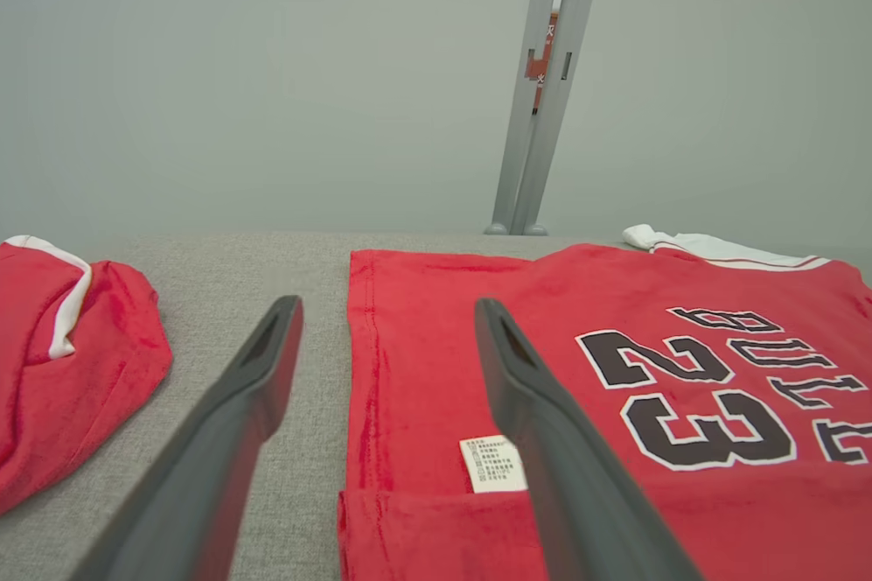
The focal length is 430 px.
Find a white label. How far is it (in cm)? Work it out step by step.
Pixel: (489, 463)
Edge pixels: (486, 436), (500, 491)
Apparent size = √((500 - 486)² + (491 - 436)²) = 57 px
True size ≈ 2.6 cm
Distance from the camera = focal length · true size / apparent size = 430 · 2.6 / 57 = 19.6 cm
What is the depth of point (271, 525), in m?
0.178
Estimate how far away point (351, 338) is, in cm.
26.0
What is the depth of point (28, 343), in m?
0.208
